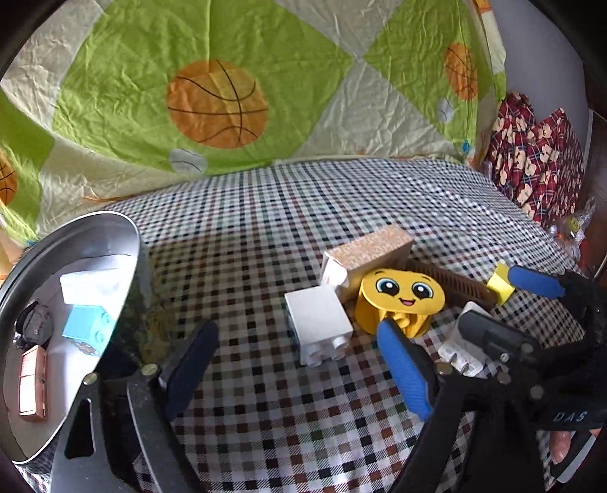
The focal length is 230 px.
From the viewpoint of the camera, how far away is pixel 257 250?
0.739 ft

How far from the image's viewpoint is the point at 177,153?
316 mm

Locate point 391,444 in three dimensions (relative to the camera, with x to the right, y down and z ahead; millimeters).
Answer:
(55, 107, 93)

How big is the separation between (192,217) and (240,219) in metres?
0.070

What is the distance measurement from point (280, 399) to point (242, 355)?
40mm

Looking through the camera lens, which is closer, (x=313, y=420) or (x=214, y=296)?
(x=313, y=420)

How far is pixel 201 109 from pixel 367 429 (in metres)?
0.407

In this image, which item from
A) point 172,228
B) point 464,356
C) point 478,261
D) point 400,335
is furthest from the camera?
point 172,228

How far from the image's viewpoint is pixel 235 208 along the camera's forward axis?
28.9 cm

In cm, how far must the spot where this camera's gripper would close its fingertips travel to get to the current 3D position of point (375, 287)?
5.7

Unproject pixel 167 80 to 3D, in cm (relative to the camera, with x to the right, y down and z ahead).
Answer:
(-18.7, -25.7, 22.0)

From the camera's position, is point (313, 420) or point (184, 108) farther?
point (184, 108)

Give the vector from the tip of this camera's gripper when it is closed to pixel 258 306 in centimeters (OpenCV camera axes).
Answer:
(-2.9, 0.1, 4.4)

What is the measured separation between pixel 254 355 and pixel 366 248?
10.7 centimetres

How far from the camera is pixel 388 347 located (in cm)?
9.7

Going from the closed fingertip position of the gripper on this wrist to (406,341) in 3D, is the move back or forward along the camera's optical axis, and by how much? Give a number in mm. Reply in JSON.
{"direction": "back", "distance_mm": 43}

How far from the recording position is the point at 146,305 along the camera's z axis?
0.115 m

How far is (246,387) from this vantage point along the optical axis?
0.127 m

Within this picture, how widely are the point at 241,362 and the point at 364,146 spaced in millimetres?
429

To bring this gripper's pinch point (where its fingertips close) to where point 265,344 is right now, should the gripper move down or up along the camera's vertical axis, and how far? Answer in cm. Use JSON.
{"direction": "down", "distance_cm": 2.3}

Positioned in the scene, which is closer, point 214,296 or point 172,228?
point 214,296

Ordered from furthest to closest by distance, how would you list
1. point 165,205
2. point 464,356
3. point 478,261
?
point 165,205 > point 478,261 > point 464,356

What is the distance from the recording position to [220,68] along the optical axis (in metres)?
0.237

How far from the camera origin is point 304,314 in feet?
0.437

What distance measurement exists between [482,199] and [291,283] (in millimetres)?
415

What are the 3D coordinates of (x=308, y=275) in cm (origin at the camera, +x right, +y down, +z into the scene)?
(1.0, 1.4, 20.0)

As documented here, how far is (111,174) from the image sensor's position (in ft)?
0.957
